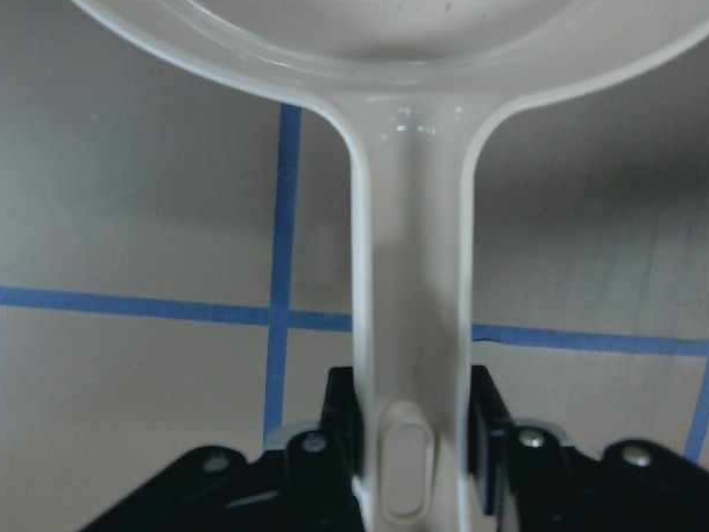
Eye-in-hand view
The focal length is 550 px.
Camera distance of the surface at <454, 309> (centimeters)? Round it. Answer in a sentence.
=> Relative to the camera, the surface at <454, 309> sits at a depth of 15 cm.
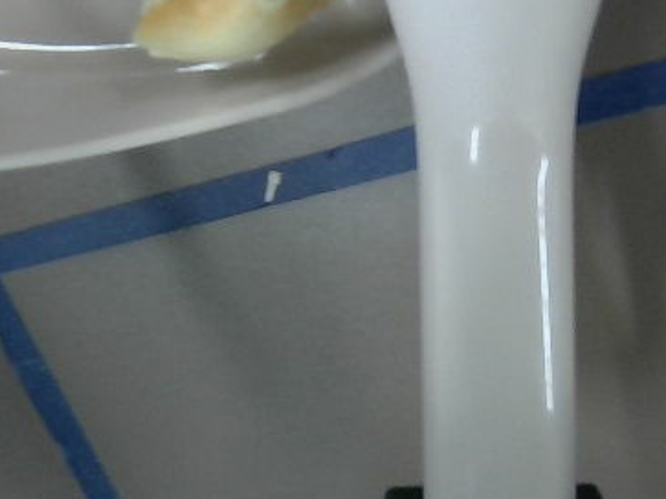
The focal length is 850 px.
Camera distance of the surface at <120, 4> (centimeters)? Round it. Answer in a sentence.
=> Relative to the camera, the surface at <120, 4> sits at a depth of 18 cm.
